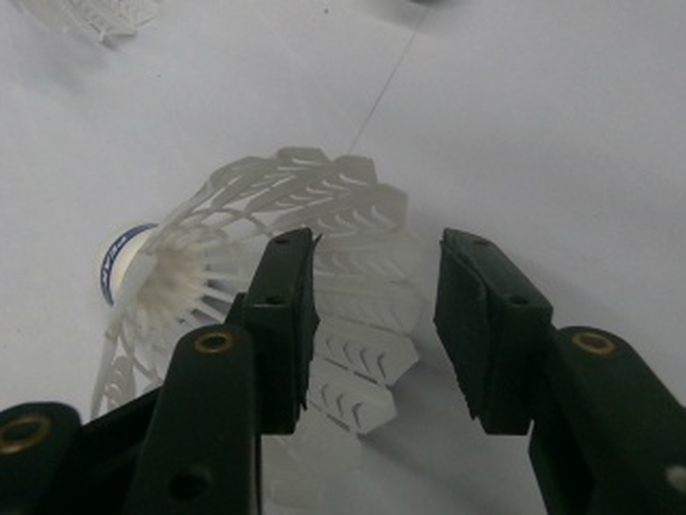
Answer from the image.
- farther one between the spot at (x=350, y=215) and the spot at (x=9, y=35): The spot at (x=9, y=35)
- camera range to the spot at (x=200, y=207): 5 inches
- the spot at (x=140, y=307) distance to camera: 5 inches
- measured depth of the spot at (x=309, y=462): 4 inches
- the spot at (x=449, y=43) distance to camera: 6 inches
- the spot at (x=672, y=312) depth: 5 inches
